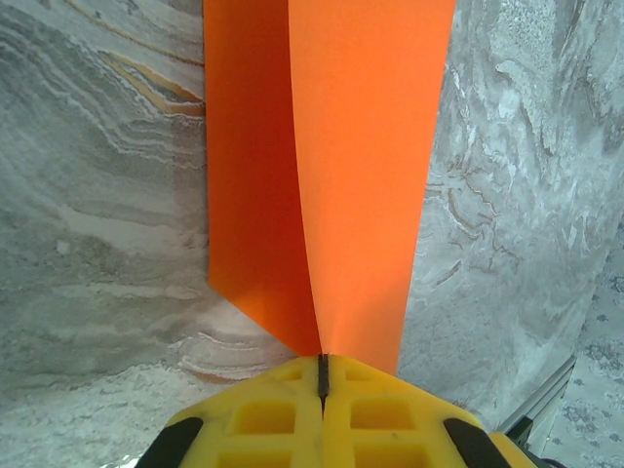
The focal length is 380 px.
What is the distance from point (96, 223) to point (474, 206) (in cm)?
17.9

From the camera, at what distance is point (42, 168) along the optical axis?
2.84 inches

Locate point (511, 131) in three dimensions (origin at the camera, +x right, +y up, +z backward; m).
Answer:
(0.106, 0.056, -0.206)

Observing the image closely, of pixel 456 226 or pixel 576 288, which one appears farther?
pixel 576 288

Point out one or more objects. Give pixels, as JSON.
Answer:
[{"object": "folded bright orange paper sheet", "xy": [361, 146]}]

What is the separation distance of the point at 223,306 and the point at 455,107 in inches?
4.95

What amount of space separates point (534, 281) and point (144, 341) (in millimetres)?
322

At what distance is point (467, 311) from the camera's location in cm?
23.8

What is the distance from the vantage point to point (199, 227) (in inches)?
3.86

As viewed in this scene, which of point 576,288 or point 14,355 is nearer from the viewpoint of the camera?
point 14,355

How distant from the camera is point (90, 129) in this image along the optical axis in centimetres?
7.5

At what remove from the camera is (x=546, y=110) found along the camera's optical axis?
0.758ft

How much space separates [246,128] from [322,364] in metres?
0.054

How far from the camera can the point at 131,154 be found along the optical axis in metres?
0.082

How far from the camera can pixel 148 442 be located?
106 millimetres

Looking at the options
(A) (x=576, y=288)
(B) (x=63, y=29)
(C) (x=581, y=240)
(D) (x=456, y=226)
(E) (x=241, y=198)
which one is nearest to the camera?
(B) (x=63, y=29)

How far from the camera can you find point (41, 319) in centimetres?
7.9

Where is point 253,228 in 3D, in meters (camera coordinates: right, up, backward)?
(-0.015, 0.001, -0.089)
